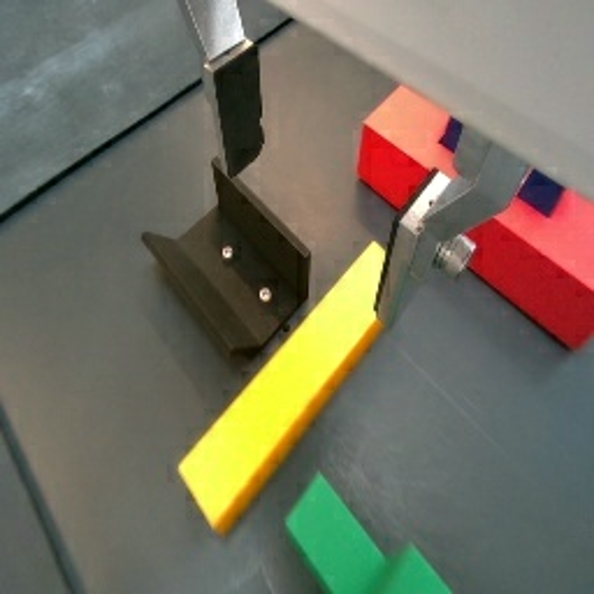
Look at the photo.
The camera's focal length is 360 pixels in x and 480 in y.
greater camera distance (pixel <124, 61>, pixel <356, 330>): pixel <124, 61>
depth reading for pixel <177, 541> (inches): 9.6
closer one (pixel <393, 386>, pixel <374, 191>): pixel <393, 386>
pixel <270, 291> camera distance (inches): 12.5
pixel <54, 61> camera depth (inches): 15.0
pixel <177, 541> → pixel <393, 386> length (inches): 7.1
